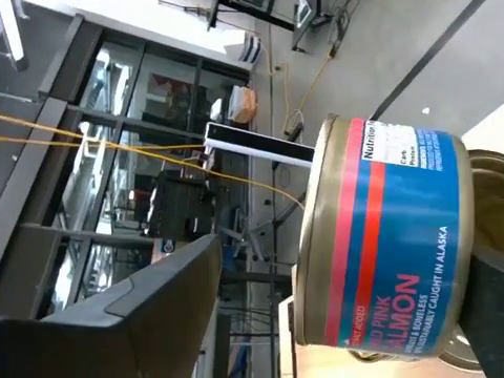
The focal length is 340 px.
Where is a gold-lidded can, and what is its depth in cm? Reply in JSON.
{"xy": [389, 227], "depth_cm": 8.4}
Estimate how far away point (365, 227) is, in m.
0.084
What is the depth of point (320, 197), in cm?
8.6
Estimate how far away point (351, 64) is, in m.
2.535
